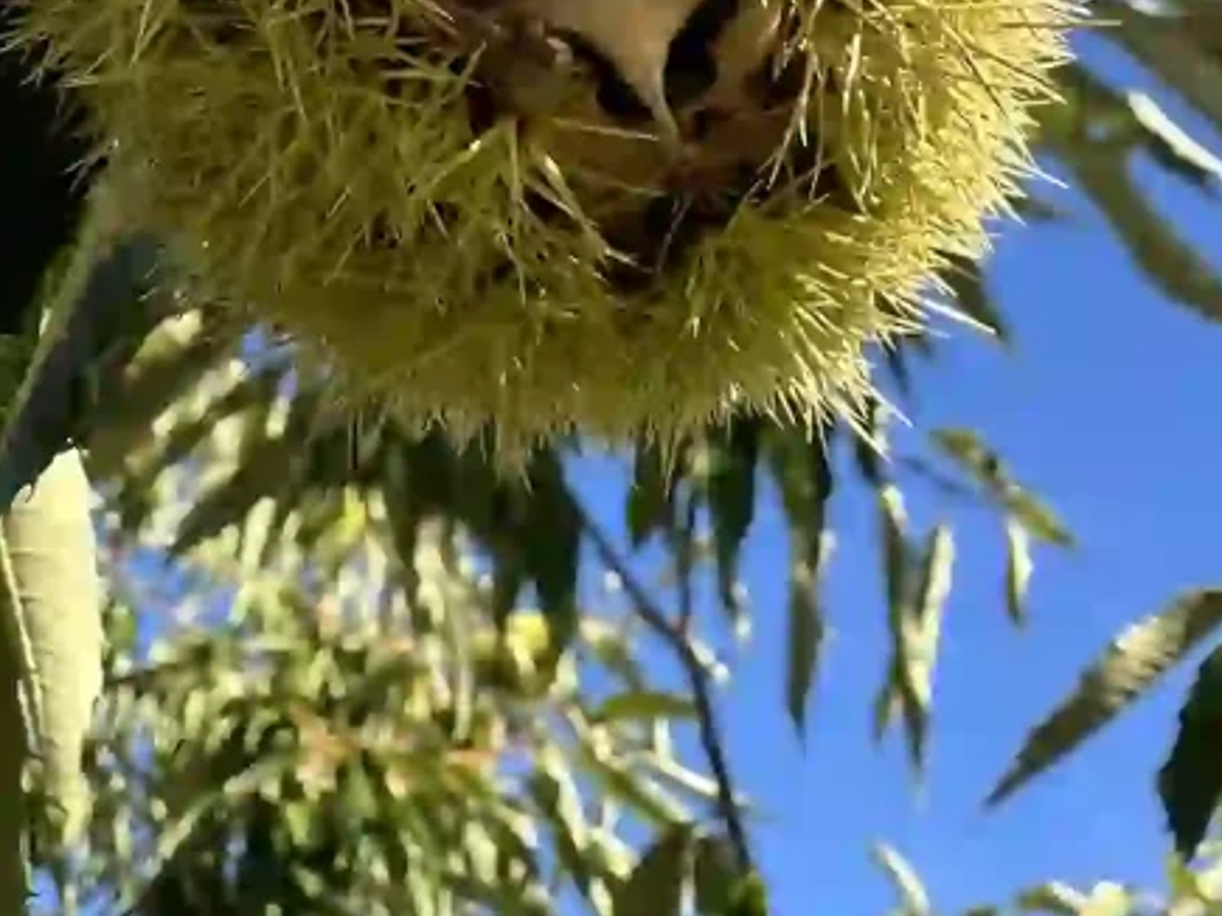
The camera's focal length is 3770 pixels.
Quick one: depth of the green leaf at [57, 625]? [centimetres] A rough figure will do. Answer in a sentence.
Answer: The green leaf at [57, 625] appears at a camera distance of 60 cm.
